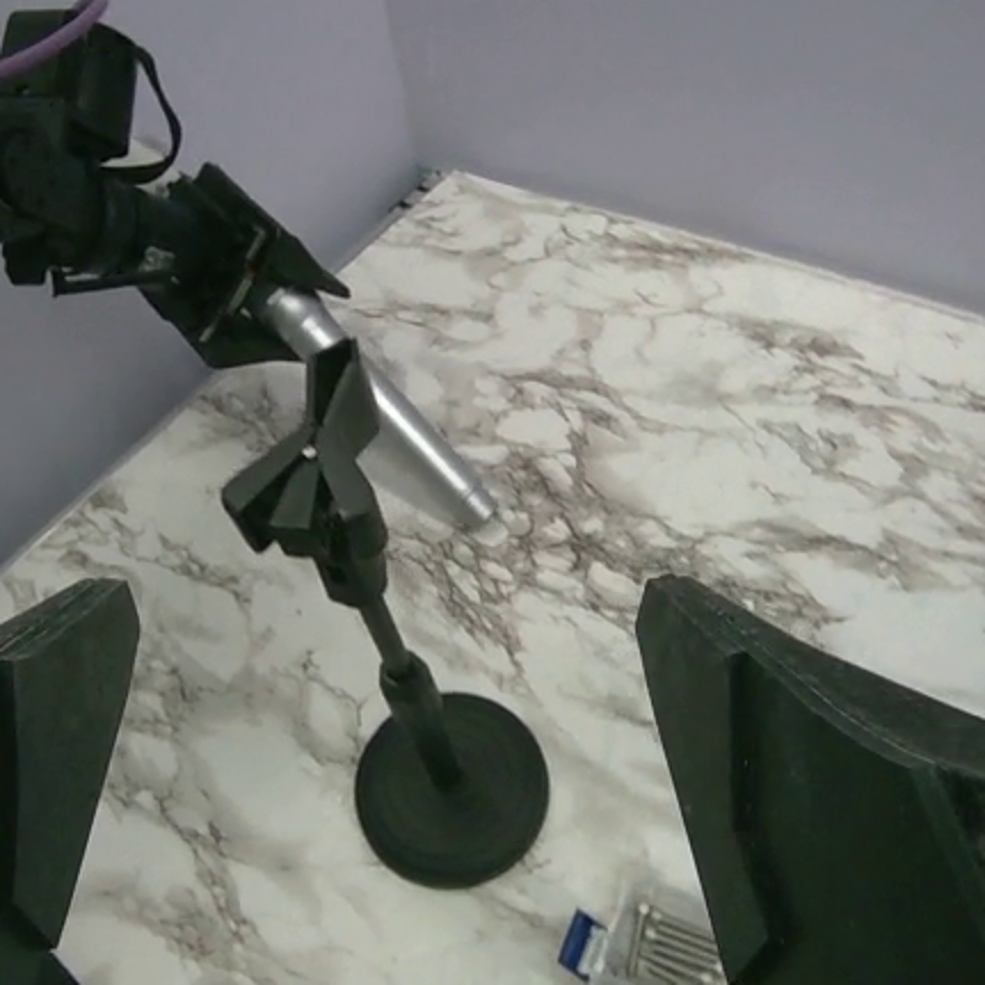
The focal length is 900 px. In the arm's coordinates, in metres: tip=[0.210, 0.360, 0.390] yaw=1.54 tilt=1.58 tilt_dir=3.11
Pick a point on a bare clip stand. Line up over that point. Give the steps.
Bare clip stand: pixel (453, 773)
Spot straight below the gripper: below the image
Gap right in the image ≈ -0.040 m
Gap up in the image ≈ 0.115 m
Image right, in the arm's axes = (cos(yaw), sin(yaw)) = (cos(1.54), sin(1.54)) = (0.031, 1.000)
Image up, in the arm's axes = (-sin(yaw), cos(yaw)) = (-1.000, 0.031)
Move = gap right × image right + gap up × image up = -0.040 × (0.031, 1.000) + 0.115 × (-1.000, 0.031) = (-0.116, -0.036) m
New position = tip + move = (0.210, 0.360) + (-0.116, -0.036) = (0.094, 0.324) m
Length of the move = √((-0.116)² + (-0.036)²) = 0.121 m
Lined up before moving (within 0.02 m)? 0.121 ≥ 0.02, so no
